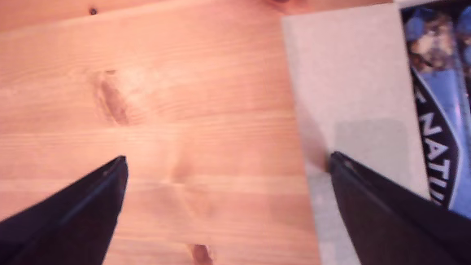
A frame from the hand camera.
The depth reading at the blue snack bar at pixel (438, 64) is 15.8cm.
